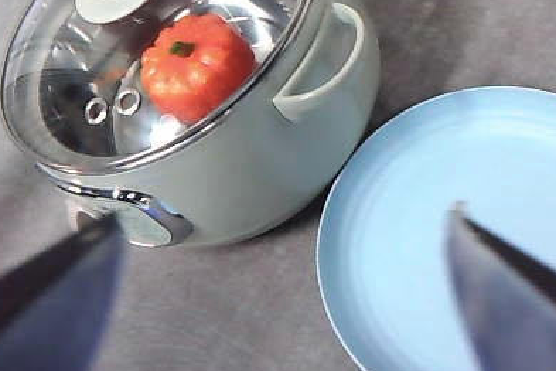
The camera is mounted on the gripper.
Where should a robot be, right or left of the blue plate seen at (546,170), to pull it away from the side edge of the picture it's nearest?
Options: left | right
-> left
Turned upside down, would this picture show the orange pumpkin on the gripper's right?
Options: no | yes
-> yes
If a marble started at the blue plate seen at (546,170) and rolled straight toward the left edge of the photo, would it cross the photo's centre line?
Options: no | yes
-> yes
